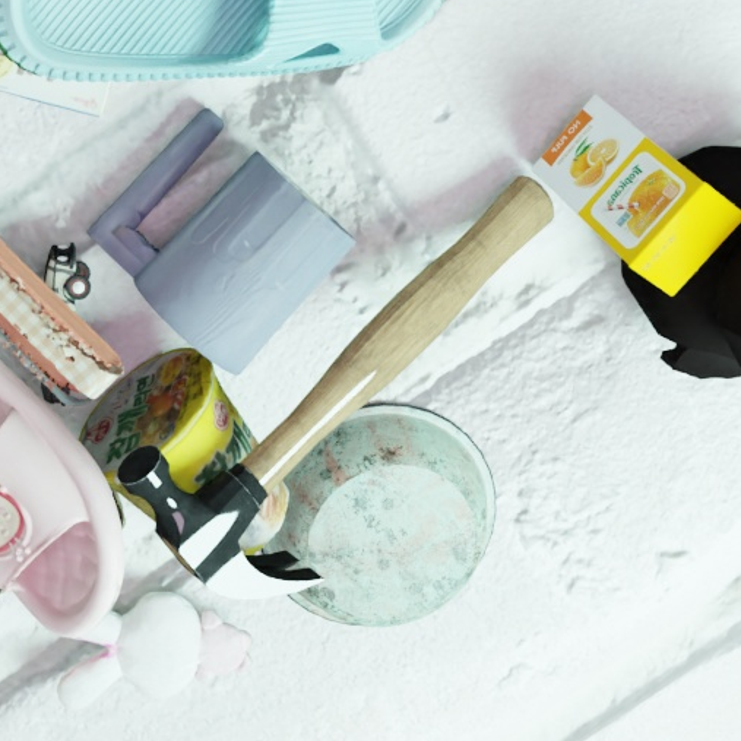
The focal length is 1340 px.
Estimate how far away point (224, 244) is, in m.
0.735
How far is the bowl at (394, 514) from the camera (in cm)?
85.2
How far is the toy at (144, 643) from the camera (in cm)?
85.4
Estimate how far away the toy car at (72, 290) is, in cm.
78.9
